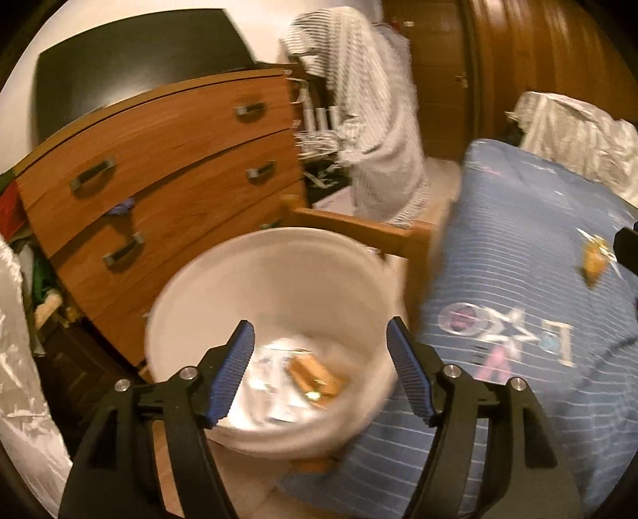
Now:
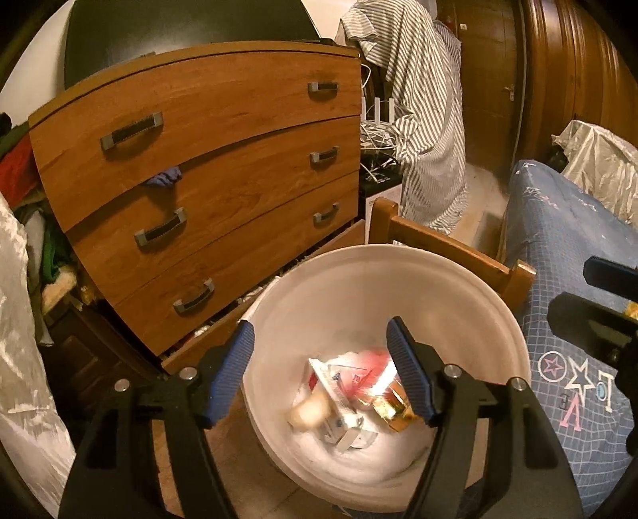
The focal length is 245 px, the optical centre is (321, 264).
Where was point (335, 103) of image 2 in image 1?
[265, 121]
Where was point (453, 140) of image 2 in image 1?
[405, 136]
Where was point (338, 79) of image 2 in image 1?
[266, 99]
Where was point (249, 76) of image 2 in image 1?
[182, 112]
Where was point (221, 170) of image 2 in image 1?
[168, 196]
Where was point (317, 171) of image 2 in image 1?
[256, 186]
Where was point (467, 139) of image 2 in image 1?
[424, 134]
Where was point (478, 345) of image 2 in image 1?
[371, 307]
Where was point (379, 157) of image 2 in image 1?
[324, 163]
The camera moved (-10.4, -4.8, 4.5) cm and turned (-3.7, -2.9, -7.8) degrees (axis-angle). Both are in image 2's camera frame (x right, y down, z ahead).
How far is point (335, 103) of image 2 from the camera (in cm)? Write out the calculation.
In image 1: (265, 121)
Lens distortion: too large to triangulate
Depth ≈ 53.8 cm
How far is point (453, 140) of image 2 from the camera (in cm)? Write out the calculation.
In image 1: (405, 136)
Lens distortion: too large to triangulate
Depth ≈ 113.9 cm
